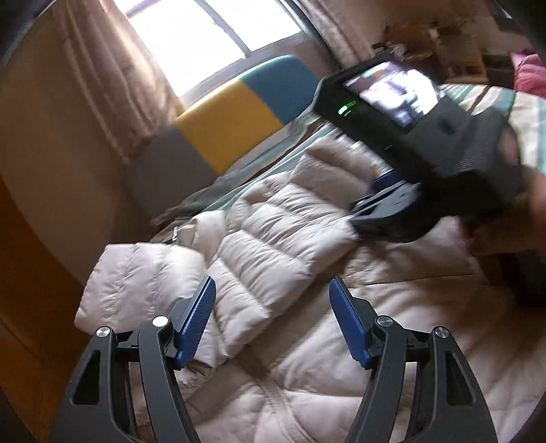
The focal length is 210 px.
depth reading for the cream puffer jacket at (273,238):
0.227 m
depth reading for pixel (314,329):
0.138 m
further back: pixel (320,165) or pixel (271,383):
pixel (320,165)
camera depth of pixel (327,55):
1.058 m
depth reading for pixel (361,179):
0.224 m
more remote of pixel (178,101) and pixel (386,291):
pixel (178,101)
